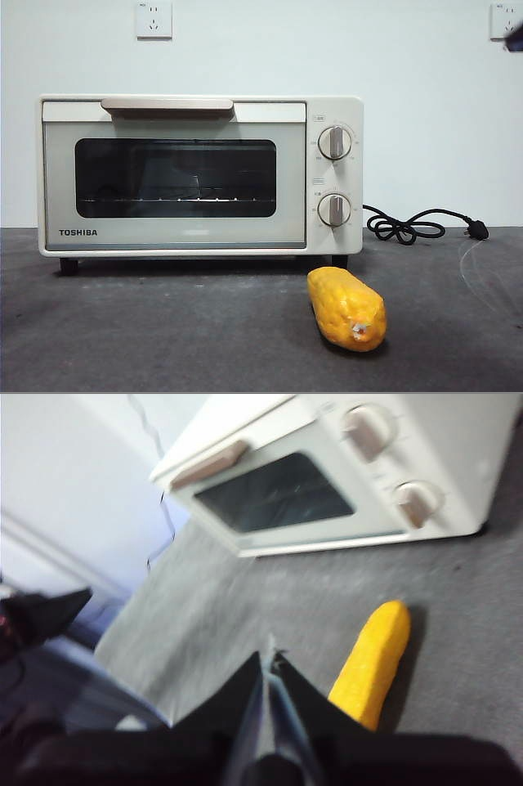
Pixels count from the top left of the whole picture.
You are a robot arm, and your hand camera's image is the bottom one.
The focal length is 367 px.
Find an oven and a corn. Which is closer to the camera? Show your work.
Oven: pixel (327, 484), depth ~ 33.0 cm
Corn: pixel (372, 664), depth ~ 29.4 cm
Compare the depths: 29.4 < 33.0
Closer: corn
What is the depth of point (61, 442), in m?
1.517
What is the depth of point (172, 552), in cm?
90.6
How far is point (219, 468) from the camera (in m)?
0.340
